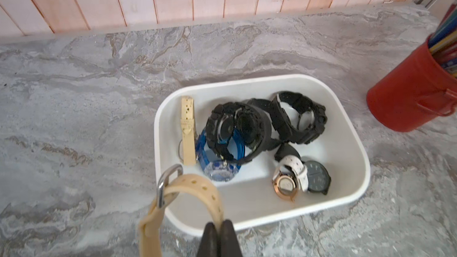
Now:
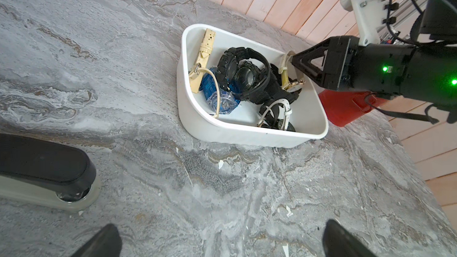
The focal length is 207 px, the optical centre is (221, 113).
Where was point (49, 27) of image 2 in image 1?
[50, 142]
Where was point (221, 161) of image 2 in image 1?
hidden
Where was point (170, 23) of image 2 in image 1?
[161, 79]
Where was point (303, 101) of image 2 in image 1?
[332, 132]
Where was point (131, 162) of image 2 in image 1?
out of view
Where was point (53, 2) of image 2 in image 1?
[52, 112]
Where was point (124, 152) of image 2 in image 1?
out of view
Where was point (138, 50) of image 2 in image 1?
[131, 130]
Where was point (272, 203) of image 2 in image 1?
out of view
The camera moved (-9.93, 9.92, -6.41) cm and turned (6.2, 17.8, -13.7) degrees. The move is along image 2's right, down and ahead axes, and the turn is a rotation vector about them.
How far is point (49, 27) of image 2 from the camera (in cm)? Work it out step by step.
In image 1: (50, 142)
Lens distortion: small, but non-square pixels can throw off triangulation
Depth by eye ≈ 26.0 cm
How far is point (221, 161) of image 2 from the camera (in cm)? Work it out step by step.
In image 1: hidden, so can't triangulate
Depth by eye ≈ 28.0 cm
